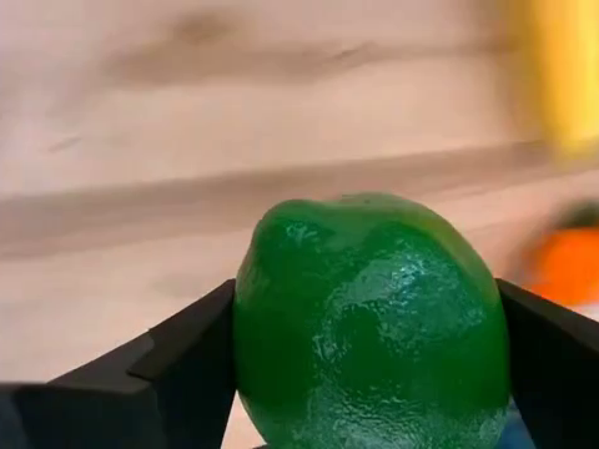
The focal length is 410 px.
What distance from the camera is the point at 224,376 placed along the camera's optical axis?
0.086m

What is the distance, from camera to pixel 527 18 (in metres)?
0.162

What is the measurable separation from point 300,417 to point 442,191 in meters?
0.153

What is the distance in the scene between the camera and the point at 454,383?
0.238 ft

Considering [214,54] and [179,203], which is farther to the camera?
[179,203]

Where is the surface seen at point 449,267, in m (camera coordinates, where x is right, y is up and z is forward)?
(0.028, -0.008, 0.075)

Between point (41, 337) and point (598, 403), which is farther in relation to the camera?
point (41, 337)

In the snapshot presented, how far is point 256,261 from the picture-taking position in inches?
3.28

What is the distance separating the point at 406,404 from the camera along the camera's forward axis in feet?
0.237

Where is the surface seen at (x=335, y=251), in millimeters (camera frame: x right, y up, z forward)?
(7, -5, 75)

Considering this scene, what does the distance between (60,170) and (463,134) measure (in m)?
0.168

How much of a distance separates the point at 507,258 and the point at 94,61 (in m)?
0.231

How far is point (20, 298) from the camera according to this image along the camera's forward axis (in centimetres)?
17.0

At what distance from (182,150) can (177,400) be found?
0.109 metres

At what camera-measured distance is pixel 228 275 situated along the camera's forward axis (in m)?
0.190

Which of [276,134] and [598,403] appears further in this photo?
[276,134]

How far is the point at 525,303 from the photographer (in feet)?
0.270
